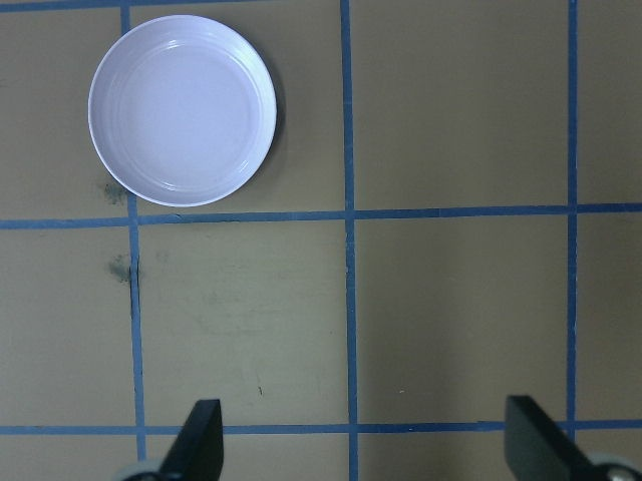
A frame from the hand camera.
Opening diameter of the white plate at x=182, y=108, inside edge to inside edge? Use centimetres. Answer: 18.8 centimetres.
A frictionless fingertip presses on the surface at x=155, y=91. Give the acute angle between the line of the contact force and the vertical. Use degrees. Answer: 3°.
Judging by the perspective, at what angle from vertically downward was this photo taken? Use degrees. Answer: 3°.
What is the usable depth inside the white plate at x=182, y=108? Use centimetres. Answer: 2.2 centimetres.
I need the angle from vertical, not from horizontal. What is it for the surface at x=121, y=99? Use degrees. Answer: 66°.
